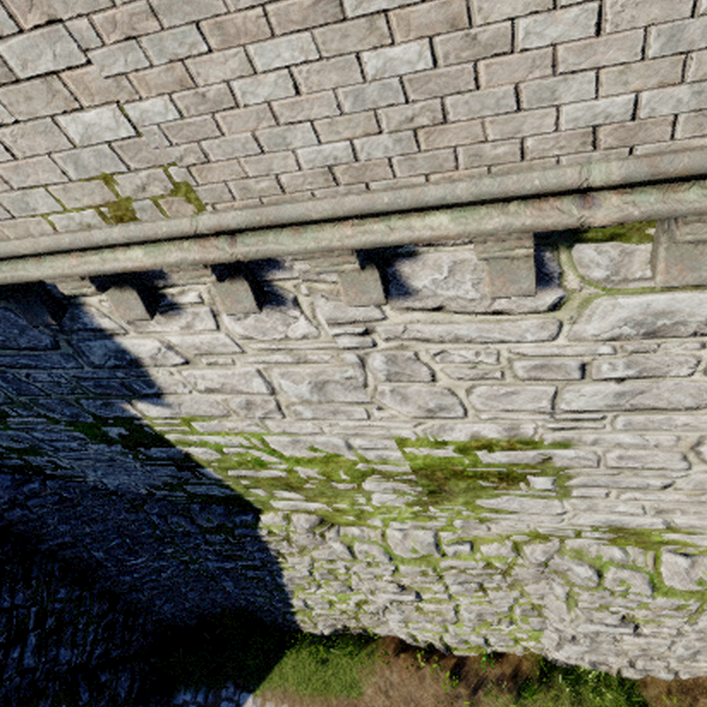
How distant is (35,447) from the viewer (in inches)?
350

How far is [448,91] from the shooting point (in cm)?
204

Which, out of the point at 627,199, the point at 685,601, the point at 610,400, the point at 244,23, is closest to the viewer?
the point at 244,23

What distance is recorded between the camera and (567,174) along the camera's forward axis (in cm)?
227

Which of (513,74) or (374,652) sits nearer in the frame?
(513,74)

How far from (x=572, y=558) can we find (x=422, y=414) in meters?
5.13

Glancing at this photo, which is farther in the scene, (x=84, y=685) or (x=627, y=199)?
(x=84, y=685)

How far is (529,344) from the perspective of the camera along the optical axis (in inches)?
175

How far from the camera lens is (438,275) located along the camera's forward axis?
3.84m

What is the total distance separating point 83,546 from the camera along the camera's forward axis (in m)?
12.3

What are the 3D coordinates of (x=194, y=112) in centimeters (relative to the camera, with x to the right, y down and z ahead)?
(-70, -106, 227)

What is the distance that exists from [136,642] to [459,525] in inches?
372

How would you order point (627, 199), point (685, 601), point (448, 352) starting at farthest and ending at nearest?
point (685, 601) → point (448, 352) → point (627, 199)

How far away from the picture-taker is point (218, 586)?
1348 cm

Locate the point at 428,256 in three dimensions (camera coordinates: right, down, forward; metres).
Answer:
(0.50, -0.67, 3.67)

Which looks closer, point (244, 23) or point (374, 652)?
point (244, 23)

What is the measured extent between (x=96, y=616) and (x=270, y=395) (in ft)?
33.9

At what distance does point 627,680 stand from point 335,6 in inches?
555

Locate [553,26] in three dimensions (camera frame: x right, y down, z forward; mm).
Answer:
(693, -1135, 1778)

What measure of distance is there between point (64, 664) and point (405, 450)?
10.5m

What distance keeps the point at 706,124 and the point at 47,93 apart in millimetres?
2747

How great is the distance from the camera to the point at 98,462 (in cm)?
912

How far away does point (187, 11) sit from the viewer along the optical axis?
6.15 ft
